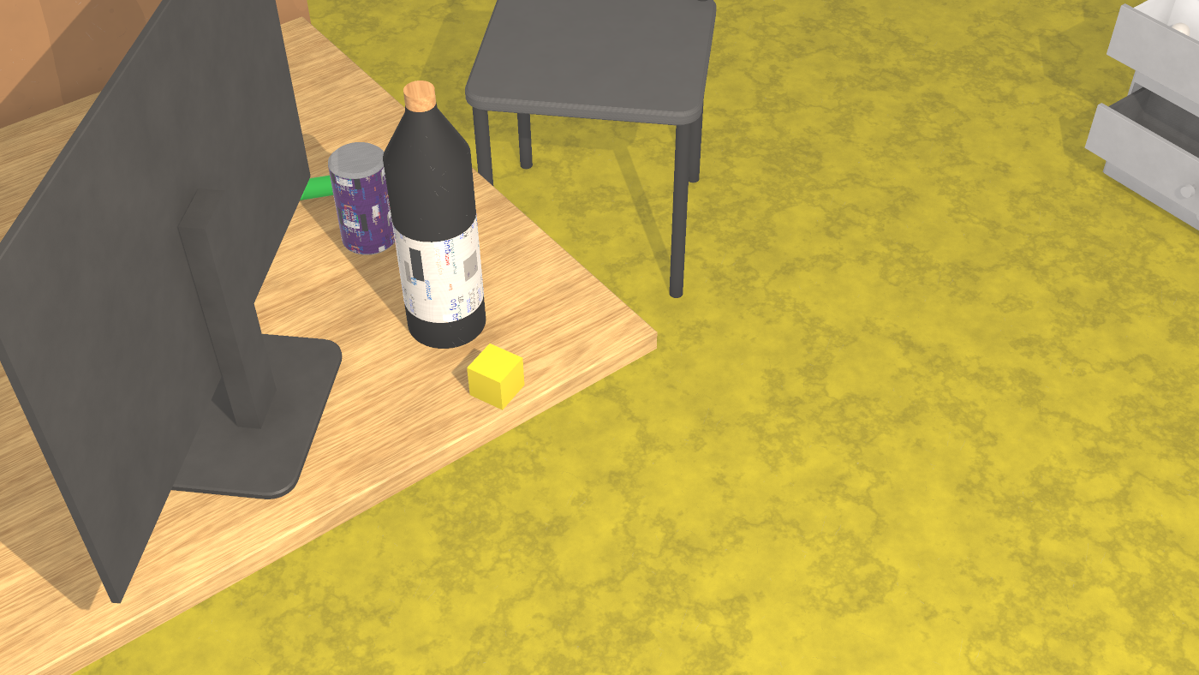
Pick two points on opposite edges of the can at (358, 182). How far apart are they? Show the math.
Real size ≈ 13.3 cm
Edge pixels: (353, 142), (368, 254)
Apparent size = √((368 − 353)² + (254 − 142)²) = 113 px
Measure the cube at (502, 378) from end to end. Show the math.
Real size ≈ 6.0 cm
Edge pixels: (470, 364), (521, 387)
Apparent size = √((521 − 470)² + (387 − 364)²) = 56 px
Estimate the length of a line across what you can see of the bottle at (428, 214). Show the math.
Real size ≈ 8.5 cm
Edge pixels: (392, 218), (475, 210)
Apparent size = √((475 − 392)² + (218 − 210)²) = 83 px
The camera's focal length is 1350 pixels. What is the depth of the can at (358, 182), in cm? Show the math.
Depth = focal length × real size ÷ apparent size = 1350 × 13.3 ÷ 113 = 158.9 cm
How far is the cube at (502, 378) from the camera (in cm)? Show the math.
Depth = focal length × real size ÷ apparent size = 1350 × 6.0 ÷ 56 = 144.6 cm
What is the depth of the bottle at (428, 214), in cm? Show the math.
Depth = focal length × real size ÷ apparent size = 1350 × 8.5 ÷ 83 = 138.3 cm
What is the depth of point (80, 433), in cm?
105.8
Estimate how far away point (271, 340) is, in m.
1.485
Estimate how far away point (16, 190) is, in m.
1.690
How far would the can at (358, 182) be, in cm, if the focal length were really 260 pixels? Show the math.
Depth = focal length × real size ÷ apparent size = 260 × 13.3 ÷ 113 = 30.6 cm
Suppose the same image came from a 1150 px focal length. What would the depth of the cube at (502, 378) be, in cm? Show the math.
Depth = focal length × real size ÷ apparent size = 1150 × 6.0 ÷ 56 = 123.2 cm
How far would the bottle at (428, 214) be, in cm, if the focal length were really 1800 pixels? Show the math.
Depth = focal length × real size ÷ apparent size = 1800 × 8.5 ÷ 83 = 184.3 cm
